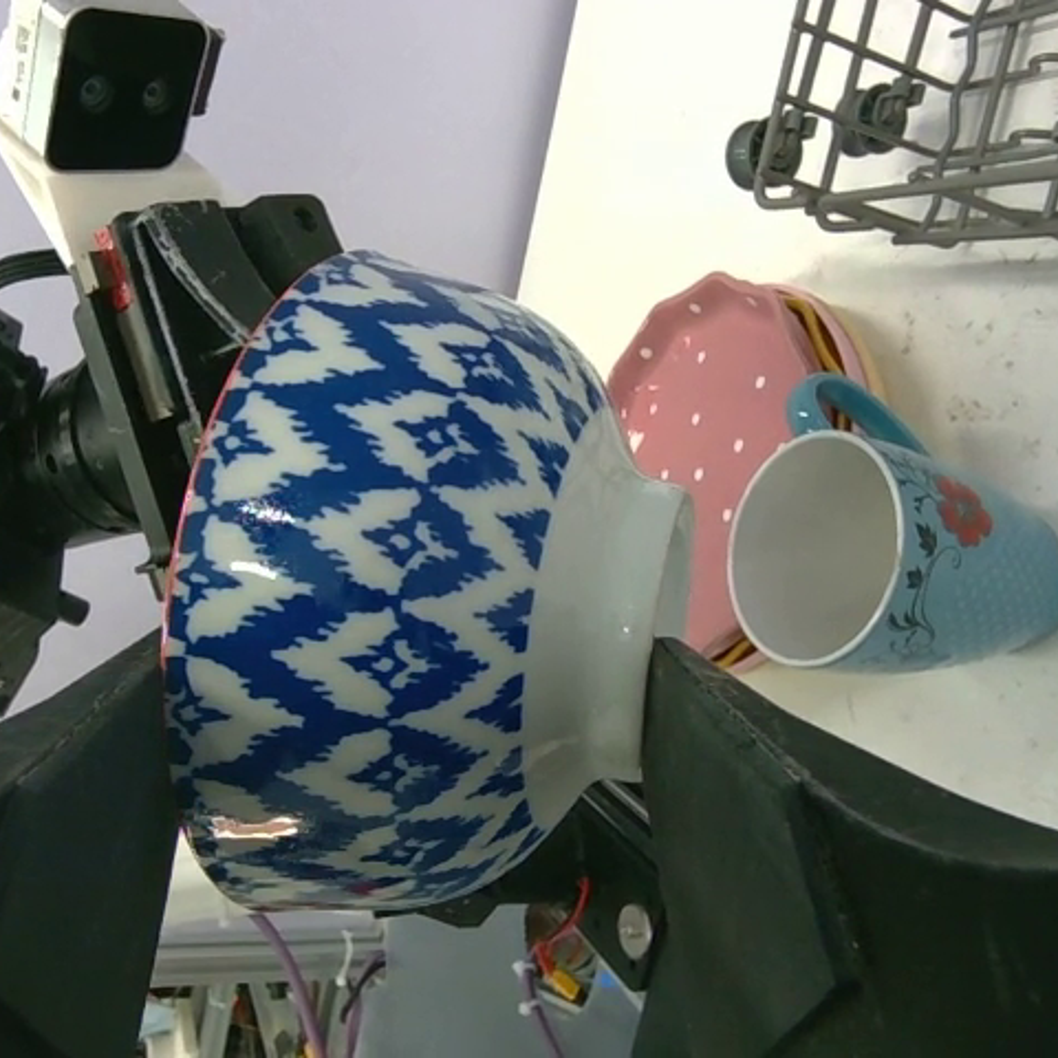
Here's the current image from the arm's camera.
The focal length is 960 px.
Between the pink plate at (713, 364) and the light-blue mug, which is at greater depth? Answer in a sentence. The pink plate is further away.
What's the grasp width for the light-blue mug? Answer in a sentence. It's about 4.0 inches across.
